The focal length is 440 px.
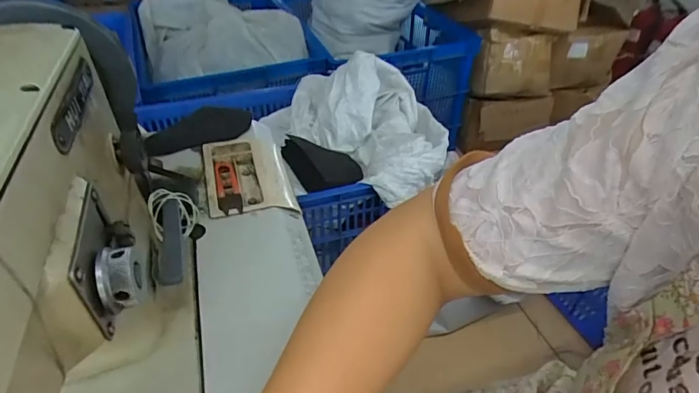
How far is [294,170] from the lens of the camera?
78.1 centimetres

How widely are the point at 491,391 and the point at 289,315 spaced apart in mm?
250

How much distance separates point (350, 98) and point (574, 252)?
2.015 feet

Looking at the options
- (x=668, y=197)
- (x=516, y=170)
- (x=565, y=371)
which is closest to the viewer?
(x=668, y=197)

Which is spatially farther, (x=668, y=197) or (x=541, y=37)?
(x=541, y=37)

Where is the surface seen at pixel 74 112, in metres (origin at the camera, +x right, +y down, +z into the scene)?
(-0.177, -0.054, 0.286)

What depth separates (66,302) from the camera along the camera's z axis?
225 mm

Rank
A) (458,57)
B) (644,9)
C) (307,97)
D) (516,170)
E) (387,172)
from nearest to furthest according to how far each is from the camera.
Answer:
(516,170) → (387,172) → (307,97) → (458,57) → (644,9)

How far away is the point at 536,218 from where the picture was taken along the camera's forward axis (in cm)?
26.2

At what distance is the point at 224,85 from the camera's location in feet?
3.899

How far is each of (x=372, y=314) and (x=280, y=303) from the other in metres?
0.152

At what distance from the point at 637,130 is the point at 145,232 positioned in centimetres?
38.7

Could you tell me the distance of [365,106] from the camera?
32.11 inches

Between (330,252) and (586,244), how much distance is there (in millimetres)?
622

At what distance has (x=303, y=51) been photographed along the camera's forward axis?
51.42 inches

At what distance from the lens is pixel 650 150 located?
21.9 cm

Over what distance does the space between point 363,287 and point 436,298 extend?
0.053 m

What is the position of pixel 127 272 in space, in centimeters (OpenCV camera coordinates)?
(-12.6, 4.3, 25.2)

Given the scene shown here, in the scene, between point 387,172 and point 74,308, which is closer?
point 74,308

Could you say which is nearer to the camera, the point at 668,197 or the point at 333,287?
the point at 668,197

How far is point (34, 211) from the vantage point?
0.724 feet

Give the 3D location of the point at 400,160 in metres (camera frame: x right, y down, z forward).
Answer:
(0.087, -0.062, 0.753)

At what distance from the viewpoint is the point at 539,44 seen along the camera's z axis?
1588 mm
